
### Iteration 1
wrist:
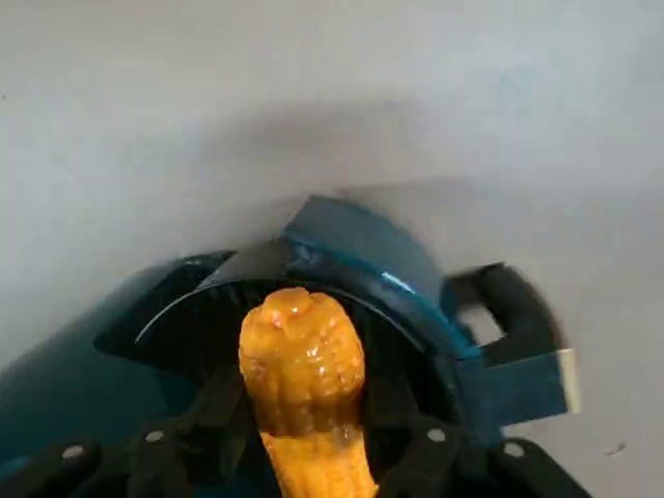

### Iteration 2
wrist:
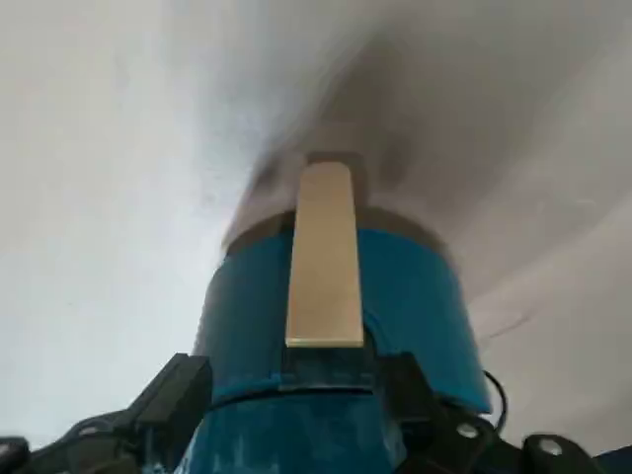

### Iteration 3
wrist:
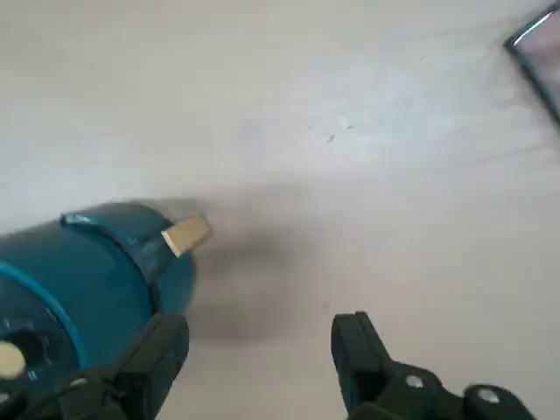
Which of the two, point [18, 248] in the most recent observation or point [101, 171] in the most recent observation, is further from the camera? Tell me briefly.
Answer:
Point [101, 171] in the most recent observation lies farther out.
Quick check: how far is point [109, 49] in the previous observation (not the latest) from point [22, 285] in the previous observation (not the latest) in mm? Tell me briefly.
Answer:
276 millimetres
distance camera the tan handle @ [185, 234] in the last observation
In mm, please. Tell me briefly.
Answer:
482 millimetres from the camera.
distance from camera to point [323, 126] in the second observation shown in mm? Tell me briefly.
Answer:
It's 239 millimetres away.
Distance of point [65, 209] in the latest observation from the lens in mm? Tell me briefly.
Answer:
That's 547 millimetres.
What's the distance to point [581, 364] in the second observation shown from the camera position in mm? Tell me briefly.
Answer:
Point [581, 364] in the second observation shown sits about 462 millimetres away.
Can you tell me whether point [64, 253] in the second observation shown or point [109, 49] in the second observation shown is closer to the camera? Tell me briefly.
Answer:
Pretty sure it's point [109, 49] in the second observation shown.
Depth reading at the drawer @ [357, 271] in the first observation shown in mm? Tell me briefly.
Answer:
About 174 millimetres.
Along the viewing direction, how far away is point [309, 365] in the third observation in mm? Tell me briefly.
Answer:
571 millimetres or so.
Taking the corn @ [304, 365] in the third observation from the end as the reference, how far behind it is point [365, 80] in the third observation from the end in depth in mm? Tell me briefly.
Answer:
My estimate is 141 millimetres.
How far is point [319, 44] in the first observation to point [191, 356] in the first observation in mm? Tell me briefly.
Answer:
Best guess: 205 millimetres.
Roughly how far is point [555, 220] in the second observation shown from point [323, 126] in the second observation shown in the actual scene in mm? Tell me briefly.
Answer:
About 196 millimetres.
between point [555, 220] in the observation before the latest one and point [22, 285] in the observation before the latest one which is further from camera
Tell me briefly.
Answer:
Point [22, 285] in the observation before the latest one is farther.
